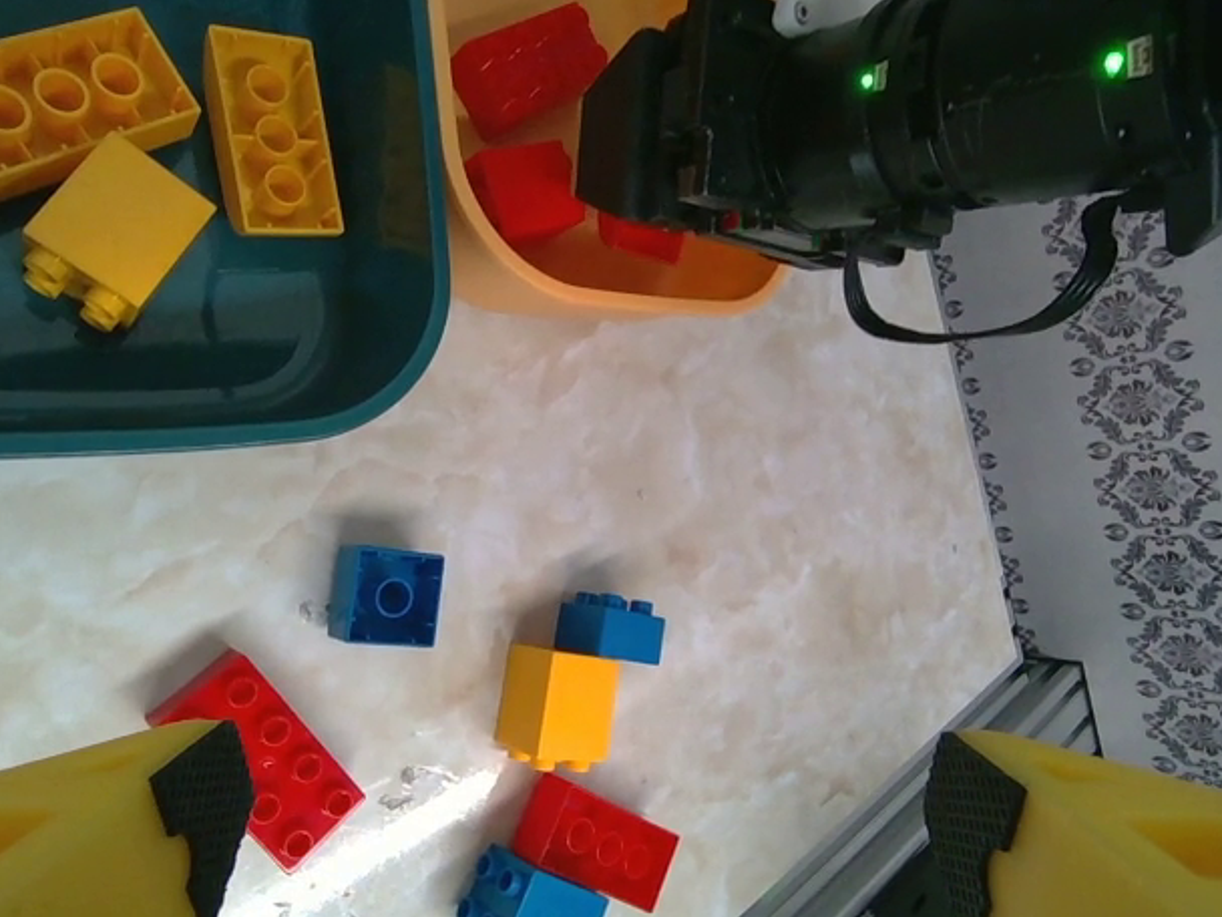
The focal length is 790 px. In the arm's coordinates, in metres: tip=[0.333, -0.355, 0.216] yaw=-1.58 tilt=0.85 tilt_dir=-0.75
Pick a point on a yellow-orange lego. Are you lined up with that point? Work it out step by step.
Yellow-orange lego: pixel (39, 97)
Where the gripper would land if lowered vertically: (206, 648)
Offset right in the image ~ -0.059 m
Offset up in the image ~ 0.150 m
Image right, in the arm's axes = (cos(yaw), sin(yaw)) = (cos(-1.58), sin(-1.58)) = (-0.009, -1.000)
Image up, in the arm's axes = (-sin(yaw), cos(yaw)) = (1.000, -0.009)
Move = offset right * image right + offset up * image up = -0.059 * (-0.009, -1.000) + 0.150 * (1.000, -0.009) = (0.151, 0.058) m
Goal = tip + move = (0.333, -0.355) + (0.151, 0.058) = (0.484, -0.297) m
Distance to move = sqrt(0.151**2 + 0.058**2) = 0.162 m
Lined up (within 0.02 m)? 0.162 >= 0.02, so no
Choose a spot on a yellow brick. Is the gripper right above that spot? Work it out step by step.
Yellow brick: pixel (557, 692)
Where the gripper would land if lowered vertically: (206, 648)
Offset right in the image ~ 0.112 m
Offset up in the image ~ -0.018 m
Image right, in the arm's axes = (cos(yaw), sin(yaw)) = (cos(-1.58), sin(-1.58)) = (-0.009, -1.000)
Image up, in the arm's axes = (-sin(yaw), cos(yaw)) = (1.000, -0.009)
Move = offset right * image right + offset up * image up = 0.112 * (-0.009, -1.000) + (-0.018) * (1.000, -0.009) = (-0.019, -0.112) m
Goal = tip + move = (0.333, -0.355) + (-0.019, -0.112) = (0.314, -0.467) m
Distance to move = sqrt((-0.019)**2 + (-0.112)**2) = 0.114 m
Lined up (within 0.02 m)? 0.114 >= 0.02, so no
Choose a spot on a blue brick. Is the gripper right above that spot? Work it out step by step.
Blue brick: pixel (386, 590)
Where the gripper would land if lowered vertically: (206, 648)
Offset right in the image ~ 0.050 m
Offset up in the image ~ 0.018 m
Image right, in the arm's axes = (cos(yaw), sin(yaw)) = (cos(-1.58), sin(-1.58)) = (-0.009, -1.000)
Image up, in the arm's axes = (-sin(yaw), cos(yaw)) = (1.000, -0.009)
Move = offset right * image right + offset up * image up = 0.050 * (-0.009, -1.000) + 0.018 * (1.000, -0.009) = (0.018, -0.050) m
Goal = tip + move = (0.333, -0.355) + (0.018, -0.050) = (0.351, -0.405) m
Distance to move = sqrt(0.018**2 + (-0.050)**2) = 0.053 m
Lined up (within 0.02 m)? 0.053 >= 0.02, so no
